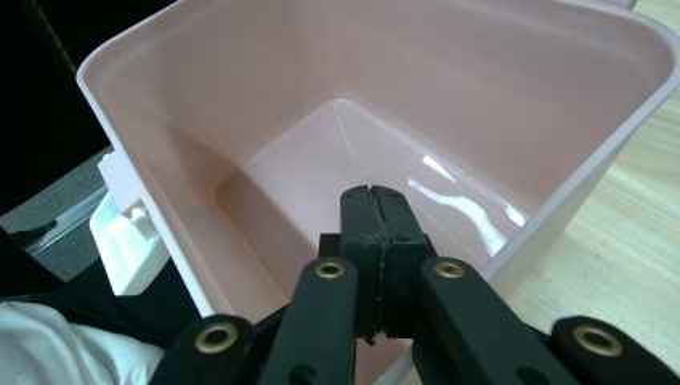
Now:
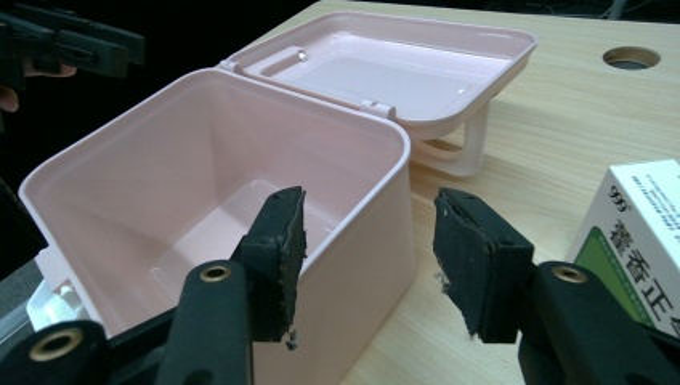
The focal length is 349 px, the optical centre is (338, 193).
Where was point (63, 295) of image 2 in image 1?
[135, 221]
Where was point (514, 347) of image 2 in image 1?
out of view
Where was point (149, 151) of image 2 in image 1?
[226, 45]
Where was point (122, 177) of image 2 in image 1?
[193, 75]
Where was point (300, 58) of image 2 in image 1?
out of view
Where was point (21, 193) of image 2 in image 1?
[80, 78]
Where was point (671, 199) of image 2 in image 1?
out of view
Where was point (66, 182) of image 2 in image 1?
[129, 72]
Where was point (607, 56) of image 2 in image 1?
out of view
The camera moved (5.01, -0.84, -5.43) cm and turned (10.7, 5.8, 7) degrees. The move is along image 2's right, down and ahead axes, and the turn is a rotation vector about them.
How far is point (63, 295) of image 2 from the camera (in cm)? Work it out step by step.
Match in image 1: (135, 221)
Lens distortion: small
With the camera's turn undone = (135, 221) rotated by (-10.7, -5.8, -7) degrees = (84, 323)
Parallax in y = 323 - 295 = 28 px
Pixels from centre = 323 - 193 = 130 px
Depth = (focal length · move down - pixels from centre · move ahead) / parallax = (349 · (-0.84) - 130 · (-5.43)) / 28 = (-293.16 - (-705.9)) / 28 = 412.74 / 28 = 14.7 cm
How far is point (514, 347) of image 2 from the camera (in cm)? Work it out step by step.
Match in image 1: out of view, so can't triangulate
Depth by eye ≈ 21.6 cm
